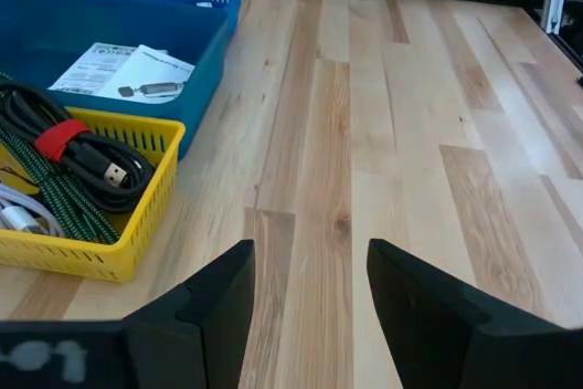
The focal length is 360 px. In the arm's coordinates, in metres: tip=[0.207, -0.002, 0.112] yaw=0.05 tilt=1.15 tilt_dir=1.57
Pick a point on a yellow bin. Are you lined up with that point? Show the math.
Yellow bin: at (97, 261)
Where the gripper would land if lowered vertically: below the picture
Gap right in the picture ≈ -0.108 m
Gap up in the picture ≈ 0.053 m
Picture right, in the arm's axes = (cos(yaw), sin(yaw)) = (cos(0.05), sin(0.05)) = (0.999, 0.050)
Picture up, in the arm's axes = (-sin(yaw), cos(yaw)) = (-0.050, 0.999)
Move = gap right * picture right + gap up * picture up = -0.108 * (0.999, 0.050) + 0.053 * (-0.050, 0.999) = (-0.111, 0.048) m
Goal = tip + move = (0.207, -0.002) + (-0.111, 0.048) = (0.096, 0.046) m
Length of the move = sqrt((-0.111)^2 + 0.048^2) = 0.121 m
Lined up (within 0.02 m)? 0.121 >= 0.02, so no
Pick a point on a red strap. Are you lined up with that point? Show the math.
Red strap: at (53, 139)
Where the gripper would land if lowered vertically: below the picture
Gap right in the picture ≈ -0.150 m
Gap up in the picture ≈ 0.119 m
Picture right, in the arm's axes = (cos(yaw), sin(yaw)) = (cos(0.05), sin(0.05)) = (0.999, 0.050)
Picture up, in the arm's axes = (-sin(yaw), cos(yaw)) = (-0.050, 0.999)
Move = gap right * picture right + gap up * picture up = -0.150 * (0.999, 0.050) + 0.119 * (-0.050, 0.999) = (-0.156, 0.111) m
Goal = tip + move = (0.207, -0.002) + (-0.156, 0.111) = (0.051, 0.109) m
Length of the move = sqrt((-0.156)^2 + 0.111^2) = 0.191 m
Lined up (within 0.02 m)? 0.191 >= 0.02, so no
